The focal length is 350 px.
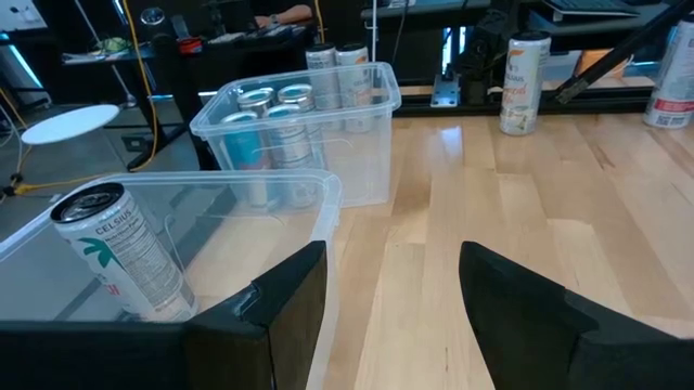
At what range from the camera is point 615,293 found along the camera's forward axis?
1.090 ft

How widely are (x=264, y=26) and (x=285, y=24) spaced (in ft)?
0.461

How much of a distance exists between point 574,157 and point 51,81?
4787 millimetres

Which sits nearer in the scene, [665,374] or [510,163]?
[665,374]

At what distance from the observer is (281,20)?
221.7 cm

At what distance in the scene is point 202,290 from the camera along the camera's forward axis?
40.4 cm

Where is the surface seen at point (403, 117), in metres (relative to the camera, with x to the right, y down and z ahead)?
(0.109, -0.164, 0.708)

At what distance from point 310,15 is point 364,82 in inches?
82.21

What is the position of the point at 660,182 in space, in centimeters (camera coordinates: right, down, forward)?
(40.2, -2.1, 44.9)

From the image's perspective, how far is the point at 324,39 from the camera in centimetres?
243.3

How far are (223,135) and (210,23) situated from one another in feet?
6.789

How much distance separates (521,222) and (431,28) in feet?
2.277

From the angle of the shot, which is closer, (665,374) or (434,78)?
(665,374)

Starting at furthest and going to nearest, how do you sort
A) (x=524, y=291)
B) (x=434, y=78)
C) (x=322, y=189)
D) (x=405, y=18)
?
(x=405, y=18), (x=434, y=78), (x=322, y=189), (x=524, y=291)

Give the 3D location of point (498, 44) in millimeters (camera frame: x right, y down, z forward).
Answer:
(251, -260, 589)

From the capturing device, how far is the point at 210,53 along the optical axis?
1.973 metres

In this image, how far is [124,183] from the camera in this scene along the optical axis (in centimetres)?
33.3

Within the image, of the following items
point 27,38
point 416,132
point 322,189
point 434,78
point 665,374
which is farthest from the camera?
point 27,38

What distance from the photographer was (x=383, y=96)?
1.697ft

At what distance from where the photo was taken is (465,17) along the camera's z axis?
0.887 m

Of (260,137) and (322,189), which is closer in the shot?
(322,189)

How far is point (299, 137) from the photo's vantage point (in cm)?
42.9

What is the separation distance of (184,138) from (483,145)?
2879 millimetres
